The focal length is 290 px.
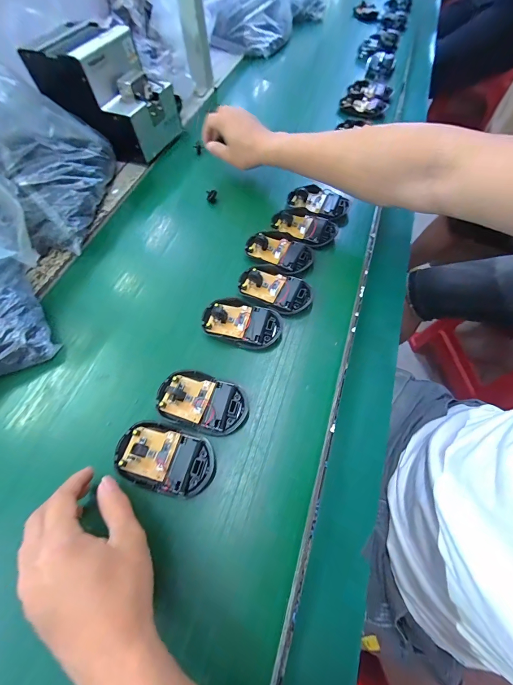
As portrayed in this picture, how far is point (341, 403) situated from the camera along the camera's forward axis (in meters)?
0.315

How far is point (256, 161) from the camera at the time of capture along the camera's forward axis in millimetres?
438

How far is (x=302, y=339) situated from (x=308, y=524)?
0.188 metres

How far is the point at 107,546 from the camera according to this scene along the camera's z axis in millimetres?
204

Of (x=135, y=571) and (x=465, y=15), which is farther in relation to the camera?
(x=465, y=15)

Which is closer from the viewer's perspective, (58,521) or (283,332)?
(58,521)

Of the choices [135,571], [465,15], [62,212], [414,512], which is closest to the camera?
[135,571]

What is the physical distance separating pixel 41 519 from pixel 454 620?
40.5cm

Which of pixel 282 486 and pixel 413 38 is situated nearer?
pixel 282 486

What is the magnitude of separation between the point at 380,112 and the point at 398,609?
0.814m

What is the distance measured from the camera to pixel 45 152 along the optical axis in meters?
0.418

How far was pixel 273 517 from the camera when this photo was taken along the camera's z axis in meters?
0.268

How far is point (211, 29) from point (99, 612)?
1133 millimetres

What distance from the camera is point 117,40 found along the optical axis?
0.461 m

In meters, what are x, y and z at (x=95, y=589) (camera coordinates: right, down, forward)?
(-0.101, 0.155, 0.183)

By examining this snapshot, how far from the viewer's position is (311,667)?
0.226 m

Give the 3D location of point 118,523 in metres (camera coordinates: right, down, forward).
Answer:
(-0.104, 0.136, 0.219)

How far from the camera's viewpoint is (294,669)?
0.222m

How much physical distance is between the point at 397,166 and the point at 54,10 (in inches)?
26.56

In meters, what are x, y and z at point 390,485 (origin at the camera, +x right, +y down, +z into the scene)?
(0.190, 0.201, 0.412)

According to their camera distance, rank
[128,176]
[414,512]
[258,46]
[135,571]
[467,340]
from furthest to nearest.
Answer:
[467,340] > [258,46] > [128,176] > [414,512] > [135,571]

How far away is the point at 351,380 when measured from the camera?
32.5 centimetres

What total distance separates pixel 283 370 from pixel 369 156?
25.7 cm
